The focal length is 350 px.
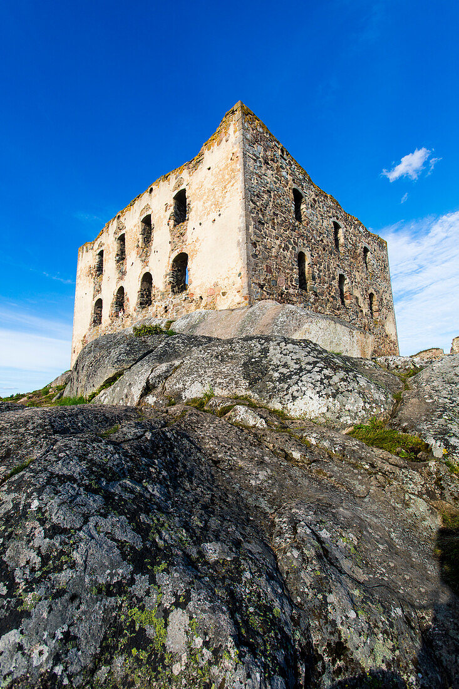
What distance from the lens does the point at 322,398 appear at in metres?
4.13

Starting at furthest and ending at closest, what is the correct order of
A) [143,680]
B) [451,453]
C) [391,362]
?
[391,362] > [451,453] > [143,680]

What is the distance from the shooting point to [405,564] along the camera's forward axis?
2.27 m

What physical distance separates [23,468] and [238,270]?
27.7ft

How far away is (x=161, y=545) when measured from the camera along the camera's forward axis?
6.08 ft

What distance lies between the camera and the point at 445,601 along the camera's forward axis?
2.09 metres

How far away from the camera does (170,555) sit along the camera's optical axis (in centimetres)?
182

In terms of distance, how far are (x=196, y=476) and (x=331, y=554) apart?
1057 mm

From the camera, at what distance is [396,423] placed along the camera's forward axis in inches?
152

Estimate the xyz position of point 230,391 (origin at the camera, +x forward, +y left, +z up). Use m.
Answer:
(4.57, -0.01, -0.61)

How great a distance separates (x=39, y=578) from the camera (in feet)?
5.14

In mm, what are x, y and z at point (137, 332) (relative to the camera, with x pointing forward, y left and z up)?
(9000, 2367, 314)

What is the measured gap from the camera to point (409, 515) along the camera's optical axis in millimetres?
2734

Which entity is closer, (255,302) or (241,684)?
(241,684)

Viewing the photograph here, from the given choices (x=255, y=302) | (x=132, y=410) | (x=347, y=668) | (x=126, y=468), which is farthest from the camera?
(x=255, y=302)

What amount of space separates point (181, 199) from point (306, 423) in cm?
1190

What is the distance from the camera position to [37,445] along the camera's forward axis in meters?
2.62

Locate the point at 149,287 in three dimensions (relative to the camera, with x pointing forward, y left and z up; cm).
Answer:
(1476, 335, 239)

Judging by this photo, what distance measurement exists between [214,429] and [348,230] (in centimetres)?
1497

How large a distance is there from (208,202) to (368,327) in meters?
9.41

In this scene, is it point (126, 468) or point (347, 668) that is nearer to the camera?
point (347, 668)

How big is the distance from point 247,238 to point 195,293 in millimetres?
2554

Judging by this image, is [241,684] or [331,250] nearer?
[241,684]
